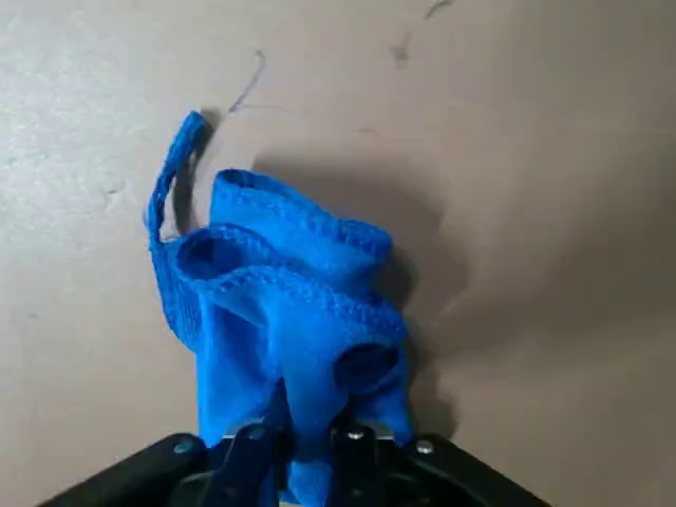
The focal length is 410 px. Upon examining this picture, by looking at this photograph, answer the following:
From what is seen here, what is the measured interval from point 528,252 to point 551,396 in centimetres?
6.9

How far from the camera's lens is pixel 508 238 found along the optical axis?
14.0 cm

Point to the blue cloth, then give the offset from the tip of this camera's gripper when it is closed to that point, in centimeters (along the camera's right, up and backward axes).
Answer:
(286, 306), offset (-0.6, 4.0, 4.2)

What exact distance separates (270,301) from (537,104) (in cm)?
9.8

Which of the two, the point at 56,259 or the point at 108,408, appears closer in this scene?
the point at 56,259

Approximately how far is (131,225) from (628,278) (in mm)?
178

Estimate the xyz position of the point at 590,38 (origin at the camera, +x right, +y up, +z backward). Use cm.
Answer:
(7.1, 6.1, -11.4)

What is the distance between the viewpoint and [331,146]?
130 millimetres

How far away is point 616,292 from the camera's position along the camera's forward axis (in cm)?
14.7

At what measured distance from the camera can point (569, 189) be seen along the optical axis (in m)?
0.132

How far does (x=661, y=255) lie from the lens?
0.141 metres

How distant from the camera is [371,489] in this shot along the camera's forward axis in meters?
0.079

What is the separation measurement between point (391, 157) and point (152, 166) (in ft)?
0.258

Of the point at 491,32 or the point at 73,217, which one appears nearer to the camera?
the point at 491,32

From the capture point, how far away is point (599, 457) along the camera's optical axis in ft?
0.598

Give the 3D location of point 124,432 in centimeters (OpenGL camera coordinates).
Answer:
(-10.0, -8.2, -18.8)

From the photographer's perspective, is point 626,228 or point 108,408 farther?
point 108,408

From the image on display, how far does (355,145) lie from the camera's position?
0.129 m
